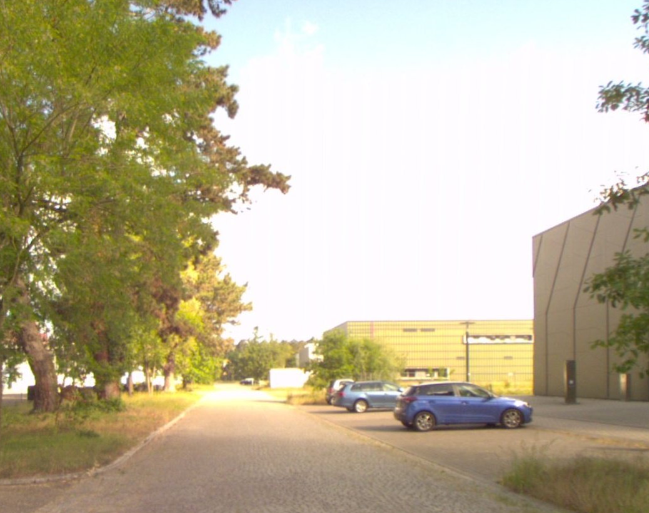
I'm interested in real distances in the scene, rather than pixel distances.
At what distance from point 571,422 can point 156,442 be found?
13.8 meters

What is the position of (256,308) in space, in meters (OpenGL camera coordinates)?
(-6.38, -4.67, -51.03)

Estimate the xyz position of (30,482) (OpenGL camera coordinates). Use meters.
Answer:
(-4.59, -3.43, -7.74)

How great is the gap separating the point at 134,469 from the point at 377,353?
6627 centimetres

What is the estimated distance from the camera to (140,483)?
8512 millimetres

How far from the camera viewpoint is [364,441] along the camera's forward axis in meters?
15.7

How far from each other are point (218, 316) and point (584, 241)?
22.3 m

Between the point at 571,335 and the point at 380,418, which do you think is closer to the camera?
the point at 380,418

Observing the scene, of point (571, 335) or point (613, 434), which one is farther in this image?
point (571, 335)

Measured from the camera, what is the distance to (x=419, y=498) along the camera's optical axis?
8002 mm

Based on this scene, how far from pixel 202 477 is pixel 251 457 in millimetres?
2381

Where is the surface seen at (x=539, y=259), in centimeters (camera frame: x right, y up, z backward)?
(1255, -57, -3857)

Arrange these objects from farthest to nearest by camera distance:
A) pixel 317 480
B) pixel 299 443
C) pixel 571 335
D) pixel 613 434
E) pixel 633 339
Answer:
pixel 571 335 → pixel 613 434 → pixel 299 443 → pixel 317 480 → pixel 633 339

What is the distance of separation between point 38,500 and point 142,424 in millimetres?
9005

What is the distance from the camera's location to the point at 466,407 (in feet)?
57.3

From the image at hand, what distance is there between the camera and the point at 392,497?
7.91 m

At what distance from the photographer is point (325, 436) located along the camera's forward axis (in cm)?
1616

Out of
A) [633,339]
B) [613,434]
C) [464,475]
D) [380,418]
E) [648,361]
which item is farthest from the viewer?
[380,418]

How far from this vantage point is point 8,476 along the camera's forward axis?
7841mm

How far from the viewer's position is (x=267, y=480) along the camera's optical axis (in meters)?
8.80

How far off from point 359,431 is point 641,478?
10.5 metres

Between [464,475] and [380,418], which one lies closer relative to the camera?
[464,475]

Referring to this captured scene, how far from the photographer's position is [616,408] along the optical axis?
25512 mm
